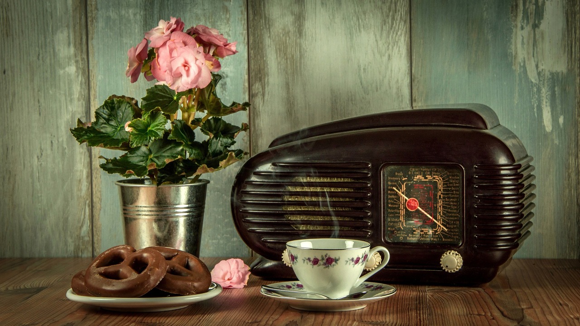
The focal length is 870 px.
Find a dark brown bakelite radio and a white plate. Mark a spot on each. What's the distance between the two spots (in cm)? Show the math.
Dark brown bakelite radio: pixel (393, 192), depth ~ 99.4 cm
White plate: pixel (145, 301), depth ~ 85.9 cm
Offset across the image ~ 27.9 cm
Depth offset = 99.4 - 85.9 = 13.5 cm
Straight-line distance = sqrt(offset across the image**2 + depth offset**2) = sqrt(27.9**2 + 13.5**2) = 31.0 cm
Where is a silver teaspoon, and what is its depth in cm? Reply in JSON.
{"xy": [310, 293], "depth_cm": 90.0}
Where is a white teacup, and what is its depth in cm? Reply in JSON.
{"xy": [332, 264], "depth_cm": 86.9}
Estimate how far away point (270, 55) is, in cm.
120.4
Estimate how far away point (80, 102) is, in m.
1.23
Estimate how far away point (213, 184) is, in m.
1.22
